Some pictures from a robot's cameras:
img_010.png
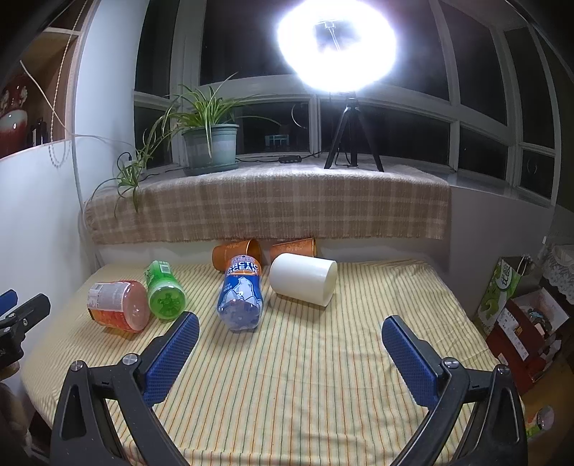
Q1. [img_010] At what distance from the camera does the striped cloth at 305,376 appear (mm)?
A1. 237 millimeters.

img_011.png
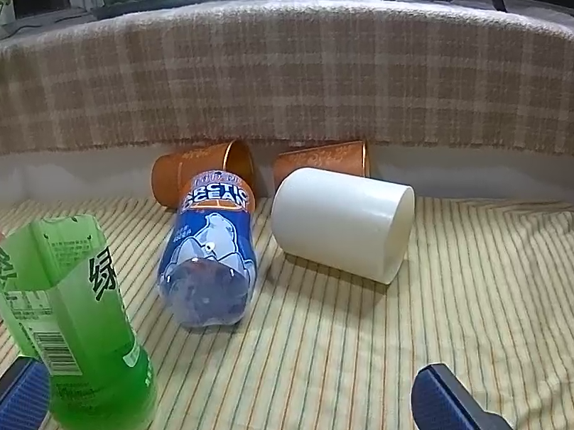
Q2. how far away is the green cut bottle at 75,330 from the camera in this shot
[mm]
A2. 177 millimeters.

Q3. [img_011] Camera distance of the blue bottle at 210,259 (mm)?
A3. 270 millimeters.

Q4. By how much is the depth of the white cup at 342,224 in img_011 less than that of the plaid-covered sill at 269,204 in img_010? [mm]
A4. 118 millimeters.

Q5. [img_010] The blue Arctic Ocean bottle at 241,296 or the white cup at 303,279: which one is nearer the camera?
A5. The blue Arctic Ocean bottle.

